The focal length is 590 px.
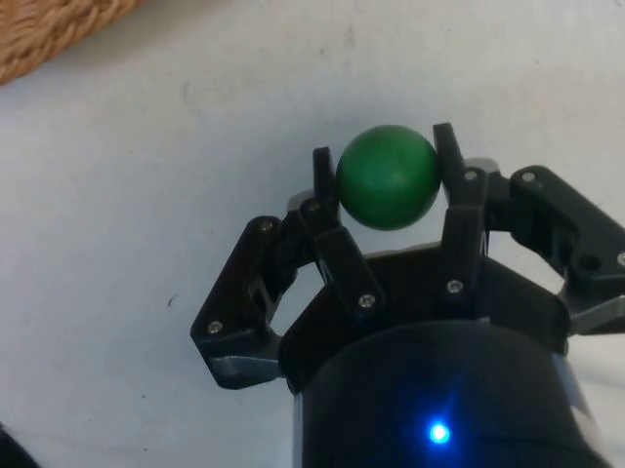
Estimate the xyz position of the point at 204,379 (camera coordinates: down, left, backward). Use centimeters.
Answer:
(11.7, 9.4, -51.2)

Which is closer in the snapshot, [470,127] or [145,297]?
[470,127]

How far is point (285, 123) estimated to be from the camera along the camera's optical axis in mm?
352

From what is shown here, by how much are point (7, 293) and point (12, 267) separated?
3.1 centimetres

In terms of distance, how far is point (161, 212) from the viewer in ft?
1.31

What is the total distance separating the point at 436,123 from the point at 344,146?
5.5cm

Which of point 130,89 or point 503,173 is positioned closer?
point 130,89

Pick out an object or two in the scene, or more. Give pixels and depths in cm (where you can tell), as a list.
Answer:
- cloth (146, 195): 39.1 cm
- ball (388, 176)
- basket (49, 30): 26.1 cm

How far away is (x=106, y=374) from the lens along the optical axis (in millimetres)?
514

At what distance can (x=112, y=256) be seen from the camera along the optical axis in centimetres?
42.7

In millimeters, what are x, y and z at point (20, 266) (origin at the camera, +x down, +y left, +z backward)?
(16, 214, -438)

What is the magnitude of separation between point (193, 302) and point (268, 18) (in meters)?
0.23

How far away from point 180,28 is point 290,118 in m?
0.08

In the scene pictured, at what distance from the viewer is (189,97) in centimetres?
34.5

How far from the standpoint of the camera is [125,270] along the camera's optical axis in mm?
435

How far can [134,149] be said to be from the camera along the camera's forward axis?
1.210 feet

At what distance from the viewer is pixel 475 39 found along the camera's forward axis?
0.32m

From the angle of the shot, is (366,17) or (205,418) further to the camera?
(205,418)
